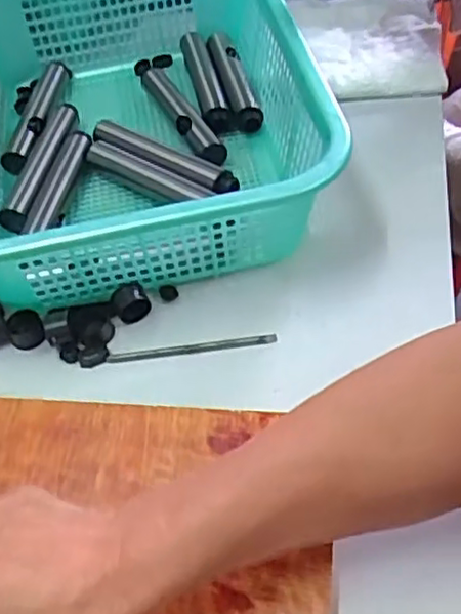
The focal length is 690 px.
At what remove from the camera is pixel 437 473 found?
12.53 inches

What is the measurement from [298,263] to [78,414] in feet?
0.662

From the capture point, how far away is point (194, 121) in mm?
595

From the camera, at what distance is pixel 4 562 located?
0.315 m

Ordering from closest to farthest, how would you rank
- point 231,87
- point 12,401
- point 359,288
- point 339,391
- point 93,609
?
point 93,609
point 339,391
point 12,401
point 359,288
point 231,87

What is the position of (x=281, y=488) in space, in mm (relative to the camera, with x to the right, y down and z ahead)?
(23, 83, 316)

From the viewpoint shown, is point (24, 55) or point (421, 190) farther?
point (24, 55)

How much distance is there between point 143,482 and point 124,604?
106 mm

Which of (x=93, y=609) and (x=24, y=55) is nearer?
(x=93, y=609)

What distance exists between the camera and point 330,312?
50.7 centimetres

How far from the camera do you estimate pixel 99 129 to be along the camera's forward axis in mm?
600

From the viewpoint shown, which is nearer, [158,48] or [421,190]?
[421,190]

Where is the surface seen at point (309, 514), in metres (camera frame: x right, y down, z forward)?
(0.037, 0.095, 0.320)

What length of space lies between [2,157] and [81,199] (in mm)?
87

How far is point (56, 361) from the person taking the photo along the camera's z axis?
19.28 inches

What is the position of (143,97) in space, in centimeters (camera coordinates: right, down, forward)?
(-8.4, -20.2, 65.9)

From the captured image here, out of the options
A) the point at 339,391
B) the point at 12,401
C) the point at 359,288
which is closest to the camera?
the point at 339,391

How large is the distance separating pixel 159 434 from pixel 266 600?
4.63 inches

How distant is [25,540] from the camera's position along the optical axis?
1.074 feet

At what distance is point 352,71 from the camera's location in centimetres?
65.0

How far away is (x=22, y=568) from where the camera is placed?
1.029 feet

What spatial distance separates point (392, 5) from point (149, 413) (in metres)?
0.504

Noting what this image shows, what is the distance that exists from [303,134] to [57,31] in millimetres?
303
